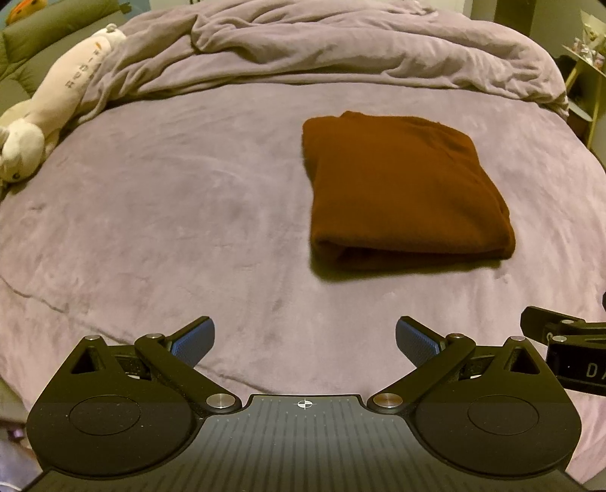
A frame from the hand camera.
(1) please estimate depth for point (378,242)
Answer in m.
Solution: 0.242m
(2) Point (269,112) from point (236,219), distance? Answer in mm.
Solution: 258mm
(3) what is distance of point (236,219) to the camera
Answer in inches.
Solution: 12.6in
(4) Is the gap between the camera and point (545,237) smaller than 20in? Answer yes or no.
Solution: Yes
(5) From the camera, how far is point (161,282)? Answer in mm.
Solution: 274mm
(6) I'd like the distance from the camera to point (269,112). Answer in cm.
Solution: 46.6cm
